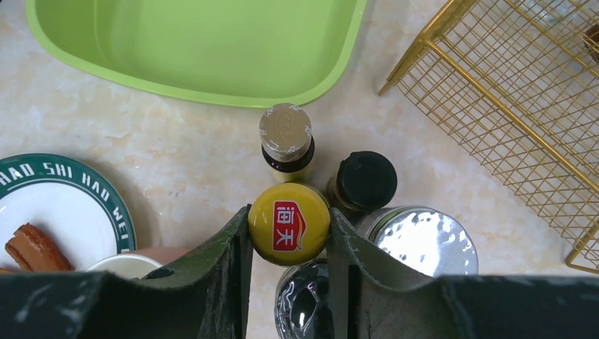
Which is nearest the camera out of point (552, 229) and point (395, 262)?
point (395, 262)
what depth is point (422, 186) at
0.313 m
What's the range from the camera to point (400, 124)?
0.321 m
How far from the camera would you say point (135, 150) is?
0.315 m
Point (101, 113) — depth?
0.320 m
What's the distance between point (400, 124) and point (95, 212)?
0.321 m
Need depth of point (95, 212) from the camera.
0.299 m
